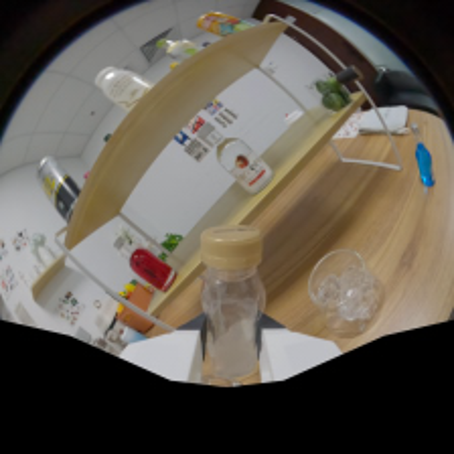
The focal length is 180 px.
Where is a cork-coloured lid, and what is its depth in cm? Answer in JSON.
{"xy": [223, 246], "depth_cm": 8.1}
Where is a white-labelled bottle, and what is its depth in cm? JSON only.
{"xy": [236, 157], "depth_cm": 17.6}
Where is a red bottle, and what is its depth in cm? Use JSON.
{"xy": [142, 262], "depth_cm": 21.2}
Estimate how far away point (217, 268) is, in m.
0.087
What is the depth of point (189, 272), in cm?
20.1
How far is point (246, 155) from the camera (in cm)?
17.7
